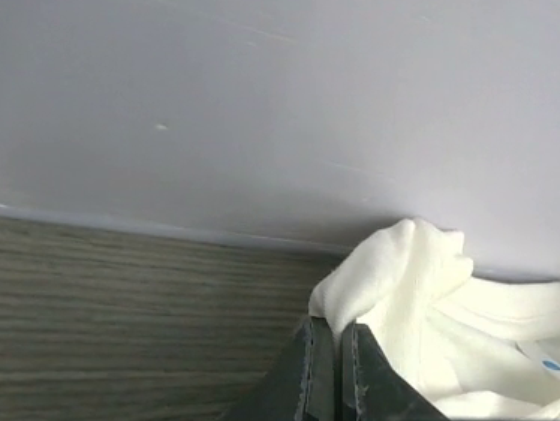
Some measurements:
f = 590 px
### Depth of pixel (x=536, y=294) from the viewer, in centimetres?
About 25.3 cm

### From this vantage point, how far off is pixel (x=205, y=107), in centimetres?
About 13.2 cm

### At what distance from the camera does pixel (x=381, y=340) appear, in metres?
About 0.171 m

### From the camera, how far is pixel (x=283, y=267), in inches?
About 8.0 in

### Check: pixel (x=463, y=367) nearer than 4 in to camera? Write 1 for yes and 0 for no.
0

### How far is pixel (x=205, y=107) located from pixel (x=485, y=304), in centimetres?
About 15.1 cm

